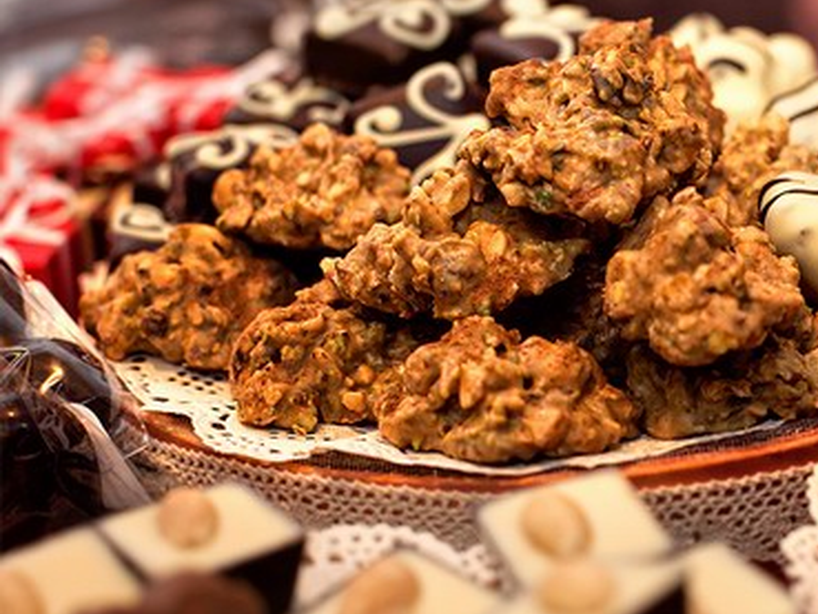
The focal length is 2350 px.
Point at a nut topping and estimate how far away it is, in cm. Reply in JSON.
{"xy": [555, 526], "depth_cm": 39.2}
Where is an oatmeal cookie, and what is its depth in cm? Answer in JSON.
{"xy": [599, 127], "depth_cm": 46.6}
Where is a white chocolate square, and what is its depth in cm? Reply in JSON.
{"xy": [431, 610], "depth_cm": 38.8}
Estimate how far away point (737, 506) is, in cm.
46.1
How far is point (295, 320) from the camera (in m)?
0.483
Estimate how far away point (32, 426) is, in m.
0.453
